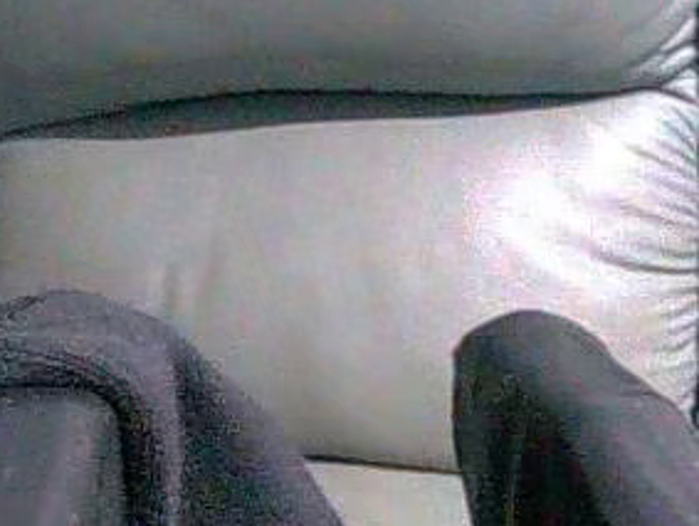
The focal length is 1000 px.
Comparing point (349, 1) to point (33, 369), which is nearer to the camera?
point (33, 369)

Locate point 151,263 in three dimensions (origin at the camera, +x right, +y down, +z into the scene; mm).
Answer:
(-145, 1, 712)

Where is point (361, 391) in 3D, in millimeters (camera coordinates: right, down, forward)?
(7, 88, 673)

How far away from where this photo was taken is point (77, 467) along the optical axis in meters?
0.071

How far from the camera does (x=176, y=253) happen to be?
0.709 metres

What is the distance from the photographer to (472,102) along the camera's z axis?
704 mm

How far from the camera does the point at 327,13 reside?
67.3cm

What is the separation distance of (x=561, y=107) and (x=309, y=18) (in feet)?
0.594

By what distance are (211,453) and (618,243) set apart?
609 mm

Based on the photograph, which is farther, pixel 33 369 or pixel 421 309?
pixel 421 309

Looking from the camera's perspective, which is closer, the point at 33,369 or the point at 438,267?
the point at 33,369

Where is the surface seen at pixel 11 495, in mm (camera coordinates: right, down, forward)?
(-24, 16, 67)

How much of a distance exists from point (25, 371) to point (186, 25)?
647mm

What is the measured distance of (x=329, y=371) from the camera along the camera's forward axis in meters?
0.675

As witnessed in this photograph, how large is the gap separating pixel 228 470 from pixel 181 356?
0.044ft

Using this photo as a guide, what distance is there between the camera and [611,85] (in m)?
0.689

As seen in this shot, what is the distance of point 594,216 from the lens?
67.8 centimetres

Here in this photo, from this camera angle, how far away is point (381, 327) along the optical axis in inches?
26.39

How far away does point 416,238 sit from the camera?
676 mm

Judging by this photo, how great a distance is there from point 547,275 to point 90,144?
35.8 centimetres

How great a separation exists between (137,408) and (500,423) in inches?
1.28
